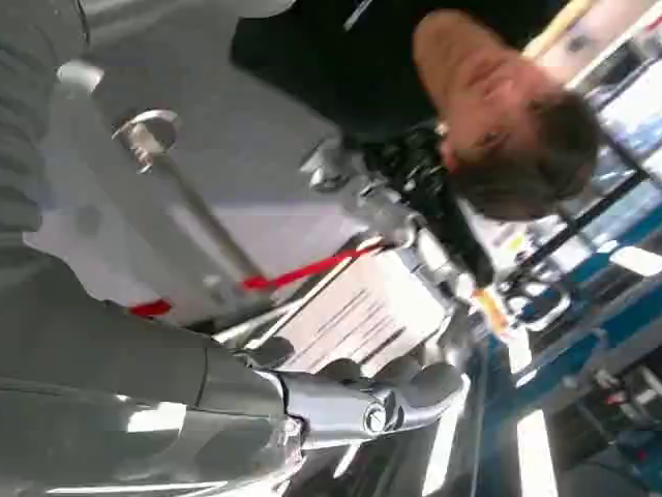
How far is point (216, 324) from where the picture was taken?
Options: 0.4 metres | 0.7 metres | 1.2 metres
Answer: 1.2 metres
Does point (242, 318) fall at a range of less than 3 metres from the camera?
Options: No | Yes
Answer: Yes
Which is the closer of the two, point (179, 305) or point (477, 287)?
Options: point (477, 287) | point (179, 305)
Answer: point (179, 305)
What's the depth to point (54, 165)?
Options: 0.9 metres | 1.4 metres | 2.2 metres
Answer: 1.4 metres
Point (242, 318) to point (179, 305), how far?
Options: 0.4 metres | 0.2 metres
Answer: 0.2 metres
